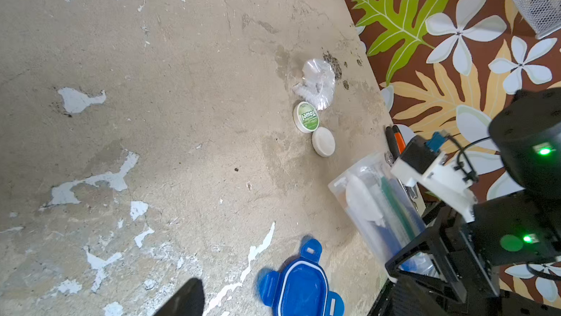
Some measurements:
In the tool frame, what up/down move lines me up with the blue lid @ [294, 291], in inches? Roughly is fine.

7 inches down

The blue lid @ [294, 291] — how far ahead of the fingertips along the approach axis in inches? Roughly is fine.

5 inches

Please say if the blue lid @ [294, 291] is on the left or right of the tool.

Left

